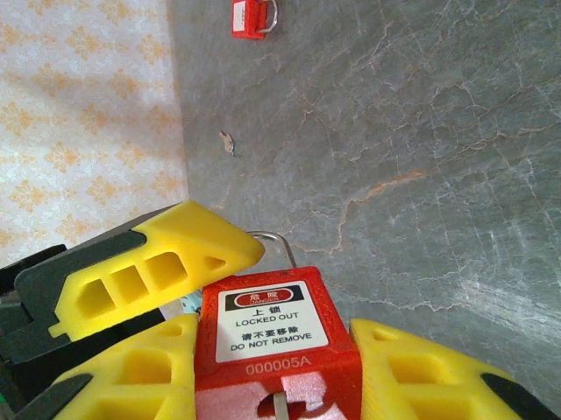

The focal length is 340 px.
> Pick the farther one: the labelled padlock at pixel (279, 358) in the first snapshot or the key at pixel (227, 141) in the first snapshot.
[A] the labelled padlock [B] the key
[B] the key
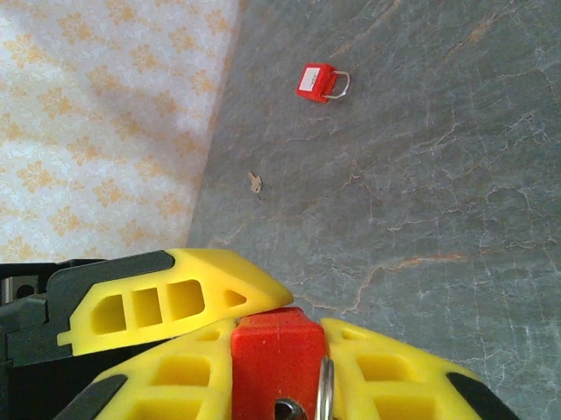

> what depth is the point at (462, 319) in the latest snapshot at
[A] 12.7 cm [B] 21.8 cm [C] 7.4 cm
[B] 21.8 cm
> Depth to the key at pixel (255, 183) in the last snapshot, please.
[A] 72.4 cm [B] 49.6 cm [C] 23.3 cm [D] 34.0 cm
[B] 49.6 cm
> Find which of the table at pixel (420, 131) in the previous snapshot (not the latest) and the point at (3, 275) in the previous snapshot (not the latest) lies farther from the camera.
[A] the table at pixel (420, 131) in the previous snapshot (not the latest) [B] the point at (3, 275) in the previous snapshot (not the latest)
[A] the table at pixel (420, 131) in the previous snapshot (not the latest)
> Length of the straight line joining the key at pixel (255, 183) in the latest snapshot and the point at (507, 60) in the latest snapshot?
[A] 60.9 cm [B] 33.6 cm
[B] 33.6 cm
